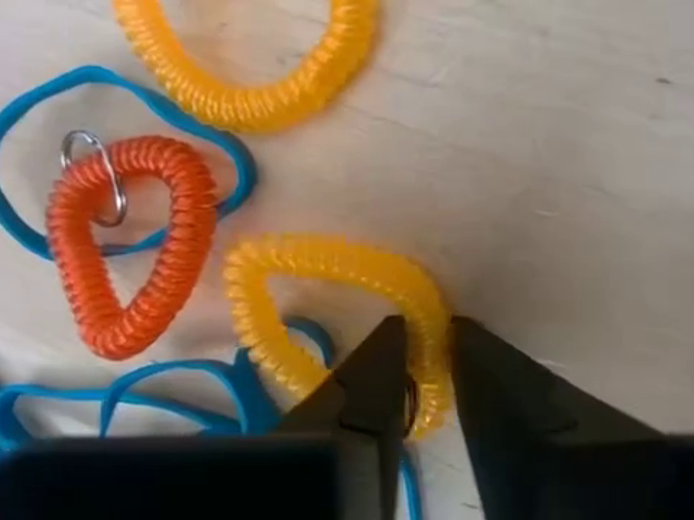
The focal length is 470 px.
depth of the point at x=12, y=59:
0.126m.
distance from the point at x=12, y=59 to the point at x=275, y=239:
0.085m.
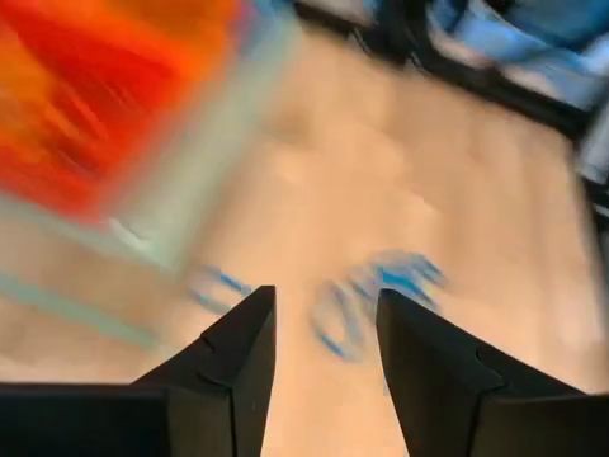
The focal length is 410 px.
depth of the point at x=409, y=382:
0.084m.
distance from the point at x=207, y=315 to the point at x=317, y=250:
0.132m.
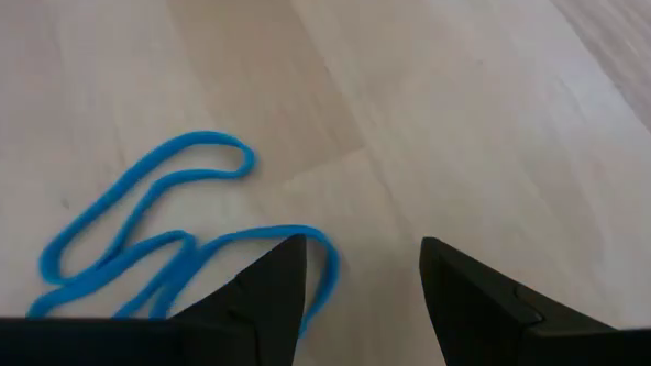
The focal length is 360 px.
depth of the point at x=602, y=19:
0.142m.
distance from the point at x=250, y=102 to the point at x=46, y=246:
0.084m.
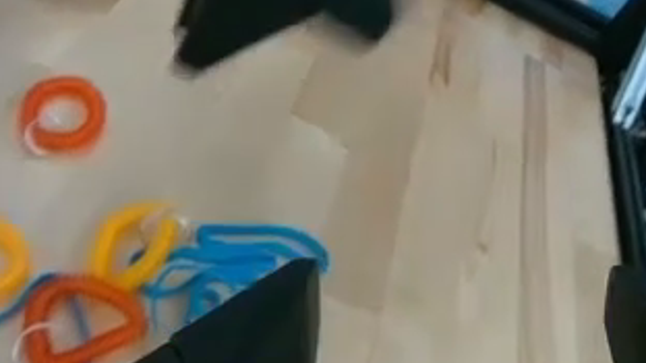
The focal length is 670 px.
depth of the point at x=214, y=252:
0.348m.
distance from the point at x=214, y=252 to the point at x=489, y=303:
0.166m.
